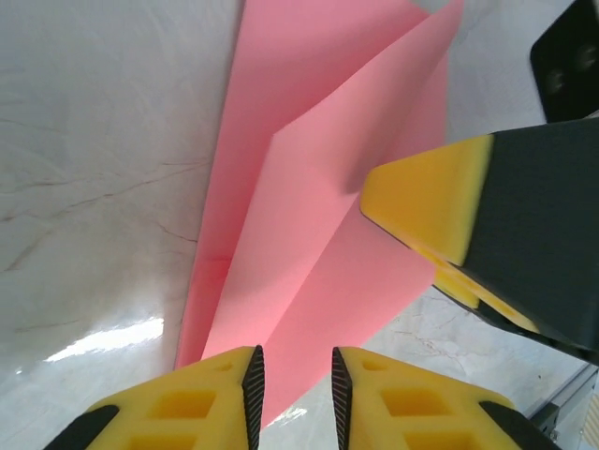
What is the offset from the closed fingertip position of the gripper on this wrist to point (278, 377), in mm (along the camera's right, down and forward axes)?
(-7, 26, 55)

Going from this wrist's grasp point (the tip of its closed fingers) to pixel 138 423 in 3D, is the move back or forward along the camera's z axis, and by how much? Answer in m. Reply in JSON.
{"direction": "back", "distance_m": 0.035}

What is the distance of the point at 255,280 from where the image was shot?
125mm

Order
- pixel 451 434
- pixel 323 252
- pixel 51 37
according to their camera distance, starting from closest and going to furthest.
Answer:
pixel 451 434, pixel 51 37, pixel 323 252

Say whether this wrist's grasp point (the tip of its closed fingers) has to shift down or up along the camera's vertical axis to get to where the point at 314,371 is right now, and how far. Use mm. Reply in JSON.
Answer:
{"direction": "down", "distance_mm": 27}

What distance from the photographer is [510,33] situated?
210 millimetres

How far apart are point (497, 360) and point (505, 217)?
26.6 centimetres

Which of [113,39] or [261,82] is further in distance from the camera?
[261,82]

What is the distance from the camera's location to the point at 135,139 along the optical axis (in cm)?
10.1

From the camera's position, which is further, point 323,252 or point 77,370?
point 323,252

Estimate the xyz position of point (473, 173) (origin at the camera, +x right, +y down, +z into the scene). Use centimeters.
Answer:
(4.6, -1.4, 9.5)

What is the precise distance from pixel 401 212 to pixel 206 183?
0.061 meters

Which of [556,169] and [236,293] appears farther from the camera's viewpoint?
[236,293]

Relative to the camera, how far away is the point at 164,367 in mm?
120

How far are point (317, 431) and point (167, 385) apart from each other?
5.18 inches

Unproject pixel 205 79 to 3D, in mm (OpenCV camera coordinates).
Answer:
(-26, -44, 109)

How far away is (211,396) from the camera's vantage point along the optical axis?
6.8cm

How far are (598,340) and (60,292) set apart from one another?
0.440 feet

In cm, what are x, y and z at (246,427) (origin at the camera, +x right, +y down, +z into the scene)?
(-1.0, 4.0, 7.3)

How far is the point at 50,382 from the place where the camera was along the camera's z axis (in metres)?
0.100

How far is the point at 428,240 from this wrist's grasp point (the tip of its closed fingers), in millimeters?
48

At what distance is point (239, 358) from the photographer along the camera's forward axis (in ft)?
0.265

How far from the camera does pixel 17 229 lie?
8.9cm

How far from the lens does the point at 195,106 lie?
10.9 centimetres

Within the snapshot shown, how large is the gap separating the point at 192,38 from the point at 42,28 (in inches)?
1.43

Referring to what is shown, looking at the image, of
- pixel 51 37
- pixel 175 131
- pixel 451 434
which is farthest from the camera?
pixel 175 131
